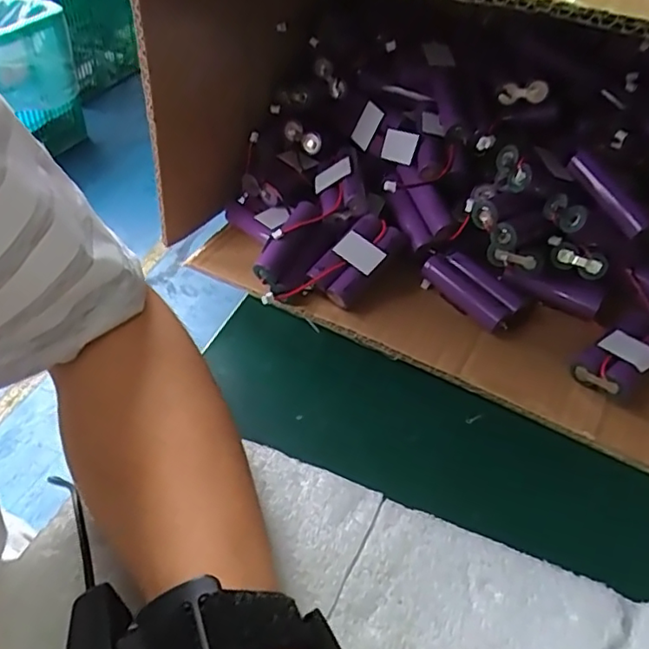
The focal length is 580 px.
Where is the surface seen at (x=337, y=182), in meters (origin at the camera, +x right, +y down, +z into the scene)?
(0.009, -0.099, 0.405)

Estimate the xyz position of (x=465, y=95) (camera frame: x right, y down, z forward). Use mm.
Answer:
(97, -157, 399)

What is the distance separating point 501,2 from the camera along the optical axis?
21.6 centimetres

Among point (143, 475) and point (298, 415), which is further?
point (298, 415)

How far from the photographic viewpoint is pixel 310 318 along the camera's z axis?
384 millimetres

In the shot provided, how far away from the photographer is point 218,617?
0.184 m

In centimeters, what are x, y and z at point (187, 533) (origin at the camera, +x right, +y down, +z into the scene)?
(-5.2, 7.9, 21.9)

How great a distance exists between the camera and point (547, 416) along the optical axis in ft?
1.110

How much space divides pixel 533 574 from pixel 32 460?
32.8 cm

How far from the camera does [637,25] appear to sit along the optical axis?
20.2cm

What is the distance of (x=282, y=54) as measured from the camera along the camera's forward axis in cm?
42.9

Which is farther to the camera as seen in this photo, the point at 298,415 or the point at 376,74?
the point at 376,74

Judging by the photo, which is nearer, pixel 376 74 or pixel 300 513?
pixel 300 513

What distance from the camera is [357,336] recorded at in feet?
1.230

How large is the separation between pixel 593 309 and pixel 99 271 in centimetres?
30.8

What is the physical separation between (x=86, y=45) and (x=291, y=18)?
1998 millimetres

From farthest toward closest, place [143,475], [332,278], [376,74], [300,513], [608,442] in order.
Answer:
[376,74], [332,278], [608,442], [300,513], [143,475]

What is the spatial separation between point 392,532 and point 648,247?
0.242 metres

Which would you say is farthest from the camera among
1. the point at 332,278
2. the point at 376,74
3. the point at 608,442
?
the point at 376,74

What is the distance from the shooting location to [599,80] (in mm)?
392

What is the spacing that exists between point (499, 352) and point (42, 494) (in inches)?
12.96

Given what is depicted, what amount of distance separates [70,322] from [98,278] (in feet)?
0.077

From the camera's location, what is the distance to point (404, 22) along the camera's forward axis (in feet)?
1.277
